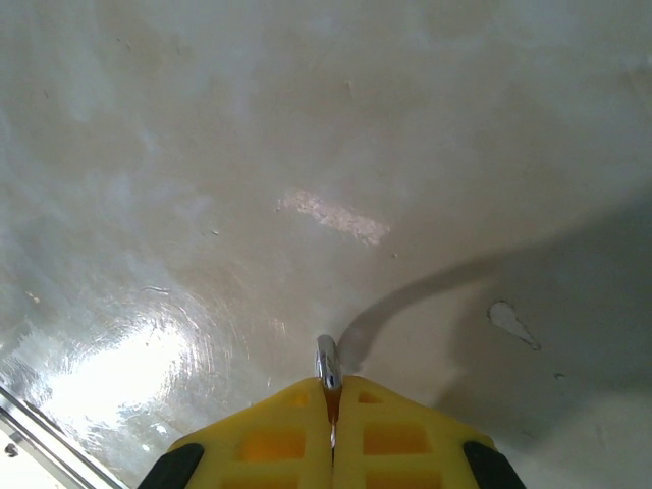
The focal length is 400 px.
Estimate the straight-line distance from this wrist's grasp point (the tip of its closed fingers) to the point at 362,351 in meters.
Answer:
0.01

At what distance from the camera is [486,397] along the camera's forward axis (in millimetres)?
86

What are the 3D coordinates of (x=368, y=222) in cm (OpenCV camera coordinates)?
(0.9, -0.5, 8.3)

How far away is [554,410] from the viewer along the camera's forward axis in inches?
3.13

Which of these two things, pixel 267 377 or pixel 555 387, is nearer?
pixel 555 387

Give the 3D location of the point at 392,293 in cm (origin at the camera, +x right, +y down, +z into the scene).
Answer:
(1.4, 1.0, 8.7)

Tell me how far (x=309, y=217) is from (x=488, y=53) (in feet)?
0.15

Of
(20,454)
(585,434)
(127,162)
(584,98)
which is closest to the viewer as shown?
(584,98)

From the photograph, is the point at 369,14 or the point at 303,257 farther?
the point at 303,257

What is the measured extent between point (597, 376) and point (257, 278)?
77 mm

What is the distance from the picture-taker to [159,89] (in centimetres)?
9.6

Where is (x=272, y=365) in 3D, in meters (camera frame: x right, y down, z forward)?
(-0.016, 0.034, 0.116)

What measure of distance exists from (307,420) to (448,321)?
35 millimetres

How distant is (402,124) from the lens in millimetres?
72

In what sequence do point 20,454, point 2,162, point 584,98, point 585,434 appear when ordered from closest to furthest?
point 584,98, point 585,434, point 2,162, point 20,454

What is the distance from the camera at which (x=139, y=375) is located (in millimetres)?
159

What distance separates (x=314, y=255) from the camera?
9.3 centimetres

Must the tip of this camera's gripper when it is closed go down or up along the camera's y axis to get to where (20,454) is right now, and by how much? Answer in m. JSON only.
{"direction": "down", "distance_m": 0.113}

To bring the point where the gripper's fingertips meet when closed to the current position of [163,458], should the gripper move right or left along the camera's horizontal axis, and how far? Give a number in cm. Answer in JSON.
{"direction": "left", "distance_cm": 2.6}

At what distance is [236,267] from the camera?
107mm

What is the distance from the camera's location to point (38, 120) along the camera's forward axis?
4.92 inches

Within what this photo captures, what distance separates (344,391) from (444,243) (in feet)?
0.12

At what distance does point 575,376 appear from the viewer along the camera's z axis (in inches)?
2.95

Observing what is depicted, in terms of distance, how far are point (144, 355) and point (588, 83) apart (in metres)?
0.15

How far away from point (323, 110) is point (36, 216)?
0.13 meters

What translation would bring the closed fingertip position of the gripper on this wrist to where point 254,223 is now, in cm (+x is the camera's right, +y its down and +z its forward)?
(-1.8, -4.1, 0.5)

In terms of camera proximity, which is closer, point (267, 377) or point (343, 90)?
point (343, 90)
